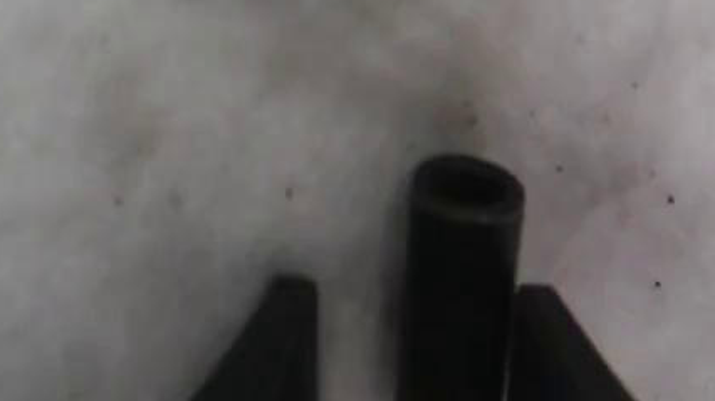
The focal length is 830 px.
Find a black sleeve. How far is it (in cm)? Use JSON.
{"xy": [457, 311], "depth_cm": 11.3}
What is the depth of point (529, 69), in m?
0.128
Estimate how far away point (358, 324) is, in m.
0.127
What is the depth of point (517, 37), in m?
0.126
